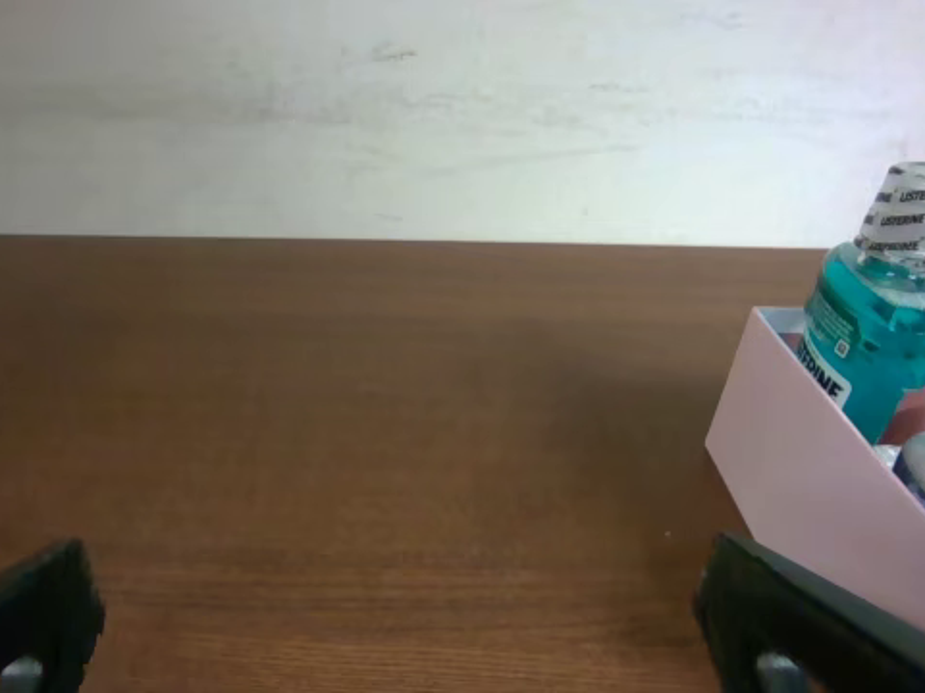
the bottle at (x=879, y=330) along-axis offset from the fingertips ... 14.7 centimetres
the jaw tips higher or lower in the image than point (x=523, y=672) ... higher
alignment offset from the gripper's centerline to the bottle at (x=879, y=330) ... right: 18.3 centimetres / down: 2.6 centimetres
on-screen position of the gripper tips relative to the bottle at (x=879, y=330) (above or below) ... below
